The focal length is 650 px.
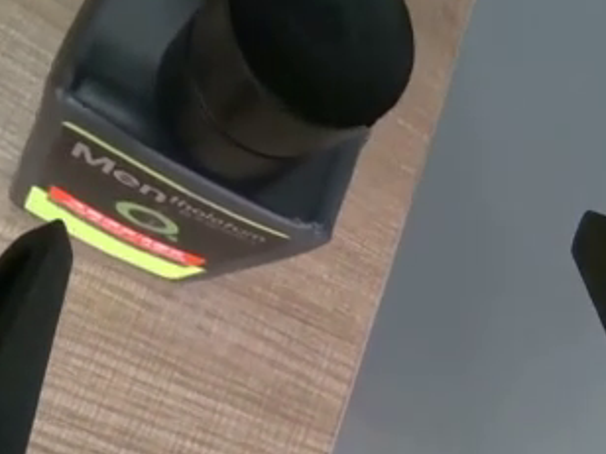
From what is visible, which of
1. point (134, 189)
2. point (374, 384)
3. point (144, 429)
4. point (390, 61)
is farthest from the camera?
point (374, 384)

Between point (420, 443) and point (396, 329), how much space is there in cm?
22.7

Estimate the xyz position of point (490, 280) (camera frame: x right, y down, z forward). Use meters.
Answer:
(0.387, 0.110, 1.347)

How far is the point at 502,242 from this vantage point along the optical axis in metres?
1.371

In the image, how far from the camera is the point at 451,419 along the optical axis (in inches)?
49.77

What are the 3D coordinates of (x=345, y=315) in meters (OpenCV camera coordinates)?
(0.016, 0.035, 0.253)

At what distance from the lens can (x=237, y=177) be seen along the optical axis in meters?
0.123

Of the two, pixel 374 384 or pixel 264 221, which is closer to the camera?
pixel 264 221

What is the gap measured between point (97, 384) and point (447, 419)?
1.161 m

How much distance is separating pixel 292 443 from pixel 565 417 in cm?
136.7

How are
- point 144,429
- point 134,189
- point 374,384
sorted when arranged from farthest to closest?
1. point 374,384
2. point 144,429
3. point 134,189

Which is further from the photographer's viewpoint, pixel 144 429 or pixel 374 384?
pixel 374 384

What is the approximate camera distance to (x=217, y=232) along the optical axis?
0.480 ft

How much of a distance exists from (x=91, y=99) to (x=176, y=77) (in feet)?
0.054

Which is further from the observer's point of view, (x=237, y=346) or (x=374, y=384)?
(x=374, y=384)

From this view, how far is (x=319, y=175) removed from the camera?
13.3cm

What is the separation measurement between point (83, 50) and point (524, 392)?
4.594 ft

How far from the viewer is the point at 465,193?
1.336 m

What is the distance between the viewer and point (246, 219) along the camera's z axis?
0.133 metres

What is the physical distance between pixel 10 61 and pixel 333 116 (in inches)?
6.02

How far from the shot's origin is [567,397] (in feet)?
4.673

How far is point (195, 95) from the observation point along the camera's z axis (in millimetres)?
108

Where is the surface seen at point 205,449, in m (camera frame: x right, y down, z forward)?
(-0.033, 0.076, 0.215)
